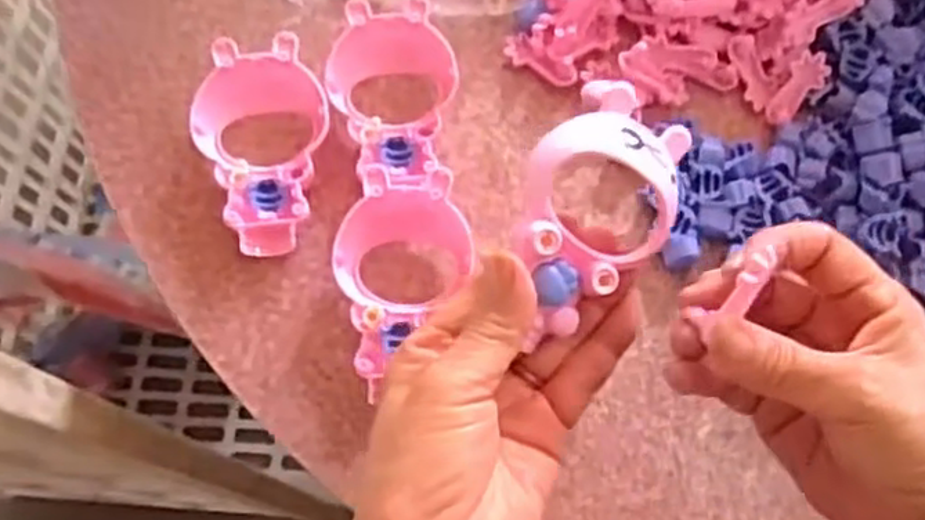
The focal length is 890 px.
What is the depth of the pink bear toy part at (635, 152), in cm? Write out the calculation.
Endpoints: (690, 138), (538, 325)
True size ≈ 8.9 cm
Size in the image = √((690 - 538)² + (325 - 138)²) = 241 px
Distance = focal length × true size / size in the image = 890 × 8.9 / 241 = 32.9 cm
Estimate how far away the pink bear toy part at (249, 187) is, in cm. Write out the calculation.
Endpoints: (279, 32), (279, 256)
True size ≈ 10.5 cm
Size in the image = 256 - 32 = 224 px
Distance = focal length × true size / size in the image = 890 × 10.5 / 224 = 41.7 cm
